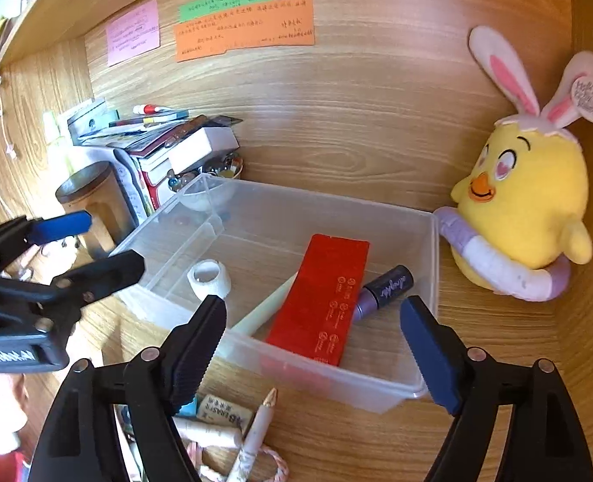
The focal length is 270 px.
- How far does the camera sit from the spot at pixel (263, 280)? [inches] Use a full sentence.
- From where the picture was taken, the spot at pixel (263, 280) is about 10.7 inches away.
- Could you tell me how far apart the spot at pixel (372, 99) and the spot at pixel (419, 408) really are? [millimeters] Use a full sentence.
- The distance separating the spot at pixel (372, 99) and the spot at pixel (419, 408) is roughly 317 millimeters.
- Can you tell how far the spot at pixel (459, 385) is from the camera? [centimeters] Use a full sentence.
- Along the camera's viewing axis, the spot at pixel (459, 385) is 5.8 centimeters out.
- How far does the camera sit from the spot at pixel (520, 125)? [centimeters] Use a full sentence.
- The spot at pixel (520, 125) is at a depth of 15.7 centimeters.
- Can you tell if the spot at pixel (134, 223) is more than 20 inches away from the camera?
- no
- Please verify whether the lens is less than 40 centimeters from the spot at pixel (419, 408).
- yes
